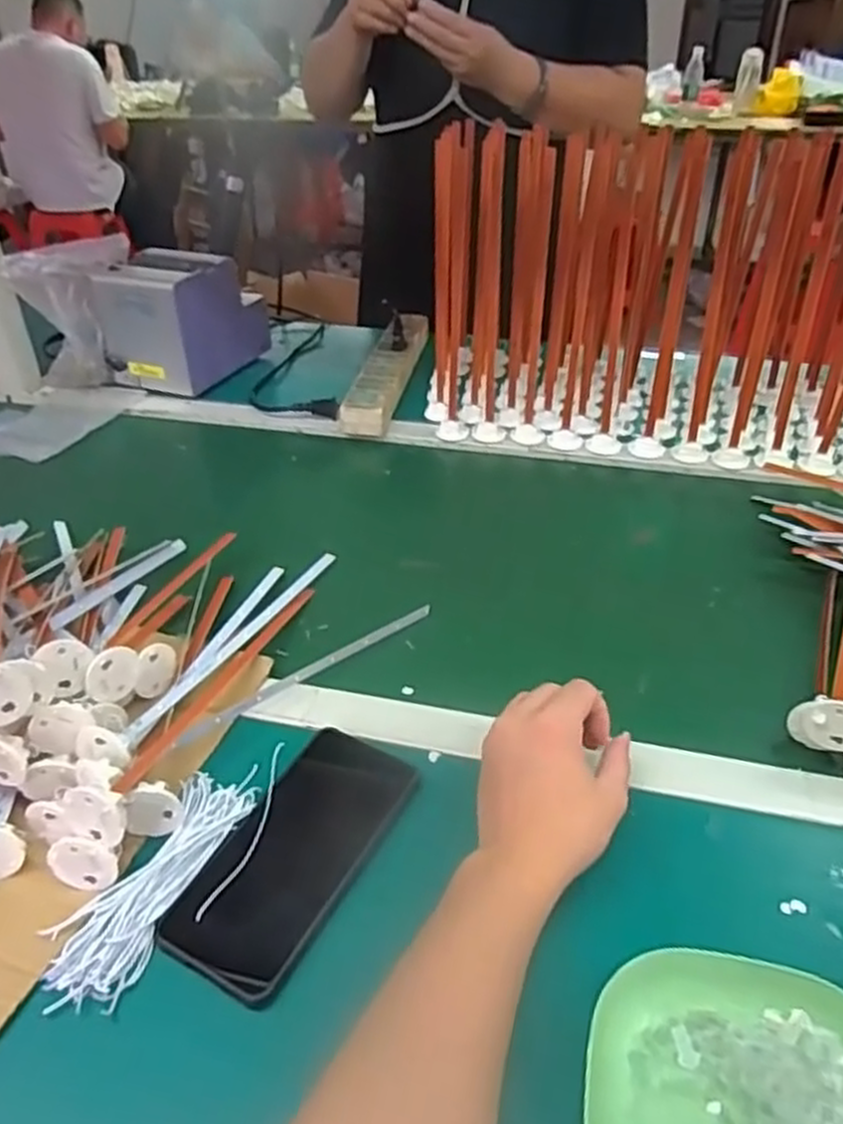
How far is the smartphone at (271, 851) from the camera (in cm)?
46.6
